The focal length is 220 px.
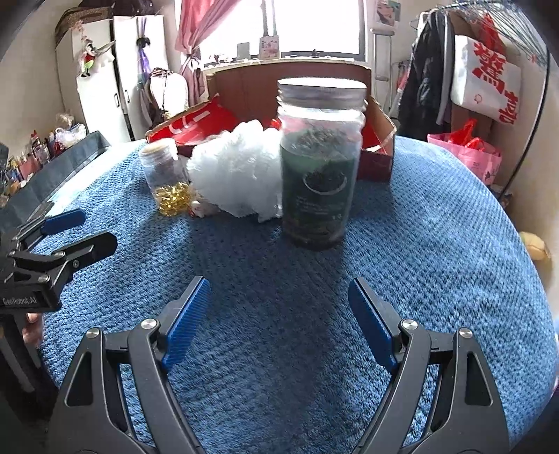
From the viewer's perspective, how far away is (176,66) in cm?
157.2

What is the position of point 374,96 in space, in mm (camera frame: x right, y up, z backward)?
(779, 1018, -1382)

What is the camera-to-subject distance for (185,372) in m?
0.10

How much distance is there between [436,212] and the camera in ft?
0.66

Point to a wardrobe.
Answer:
(105,76)

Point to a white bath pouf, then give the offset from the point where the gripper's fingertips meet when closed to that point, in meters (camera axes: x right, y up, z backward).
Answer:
(241, 170), offset (-0.028, 0.076, -0.027)

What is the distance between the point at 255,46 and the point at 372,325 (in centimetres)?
214.7

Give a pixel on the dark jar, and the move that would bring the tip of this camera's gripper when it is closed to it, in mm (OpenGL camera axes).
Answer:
(319, 164), offset (26, 74, -1)

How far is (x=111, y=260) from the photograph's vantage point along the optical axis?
0.17 meters

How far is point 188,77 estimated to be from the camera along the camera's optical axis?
1.62 meters

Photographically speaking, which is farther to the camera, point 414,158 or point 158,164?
point 414,158

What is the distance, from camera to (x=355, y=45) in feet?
4.11

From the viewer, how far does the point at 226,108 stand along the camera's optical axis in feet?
1.55

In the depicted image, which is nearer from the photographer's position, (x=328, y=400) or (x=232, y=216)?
(x=328, y=400)

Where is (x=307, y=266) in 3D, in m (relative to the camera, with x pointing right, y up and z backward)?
(0.023, -0.033, -0.164)

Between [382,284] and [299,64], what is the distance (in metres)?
0.45

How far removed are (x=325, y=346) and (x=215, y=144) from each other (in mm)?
175

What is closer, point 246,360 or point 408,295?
point 246,360

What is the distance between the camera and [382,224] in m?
0.19

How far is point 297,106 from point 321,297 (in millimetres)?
125
